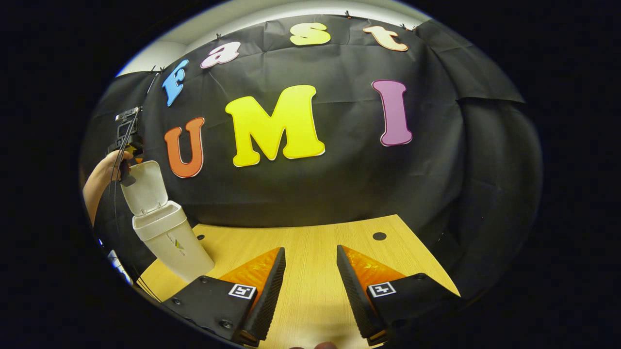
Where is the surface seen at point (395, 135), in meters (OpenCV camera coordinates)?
(0.329, -0.193, 0.516)

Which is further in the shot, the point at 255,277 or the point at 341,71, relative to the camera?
the point at 341,71

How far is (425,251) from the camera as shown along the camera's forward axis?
383 mm

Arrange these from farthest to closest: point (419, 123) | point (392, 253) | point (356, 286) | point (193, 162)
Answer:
point (193, 162), point (419, 123), point (392, 253), point (356, 286)

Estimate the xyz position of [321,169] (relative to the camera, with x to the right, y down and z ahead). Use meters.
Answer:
(0.042, -0.041, 0.566)

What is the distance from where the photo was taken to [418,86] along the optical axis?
443 mm

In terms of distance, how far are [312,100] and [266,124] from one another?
0.196 meters

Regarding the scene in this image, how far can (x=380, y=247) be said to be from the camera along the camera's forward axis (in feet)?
1.595

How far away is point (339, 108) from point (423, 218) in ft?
2.482

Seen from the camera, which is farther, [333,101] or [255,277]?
[333,101]

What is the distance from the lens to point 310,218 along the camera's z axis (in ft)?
2.238

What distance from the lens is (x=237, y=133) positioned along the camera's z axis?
0.535 metres

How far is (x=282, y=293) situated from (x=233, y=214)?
0.484 metres

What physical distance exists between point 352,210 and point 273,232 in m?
0.381

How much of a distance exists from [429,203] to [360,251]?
48.8cm

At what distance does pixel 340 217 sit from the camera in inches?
26.90

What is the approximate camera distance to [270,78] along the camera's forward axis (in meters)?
0.477

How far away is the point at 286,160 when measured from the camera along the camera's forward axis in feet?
1.831

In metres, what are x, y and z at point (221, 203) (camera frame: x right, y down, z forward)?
(-0.420, 0.131, 0.638)

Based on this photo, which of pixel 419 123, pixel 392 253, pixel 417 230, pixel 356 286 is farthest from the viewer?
pixel 417 230

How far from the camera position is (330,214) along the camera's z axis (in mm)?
673

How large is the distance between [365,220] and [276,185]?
0.453 meters

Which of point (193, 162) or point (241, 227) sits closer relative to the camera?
point (193, 162)
